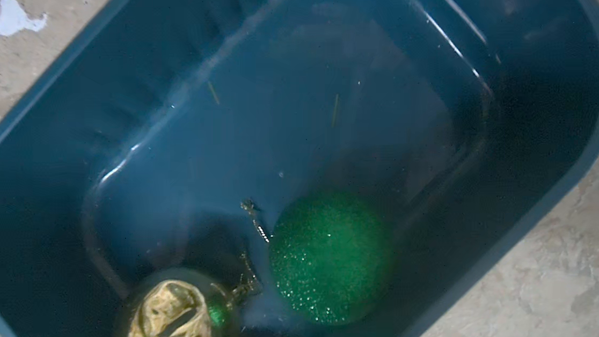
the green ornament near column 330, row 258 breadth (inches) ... 2.1
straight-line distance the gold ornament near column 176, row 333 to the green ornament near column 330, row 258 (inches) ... 2.8
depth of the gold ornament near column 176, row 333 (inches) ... 6.0
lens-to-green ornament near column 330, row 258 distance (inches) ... 5.8
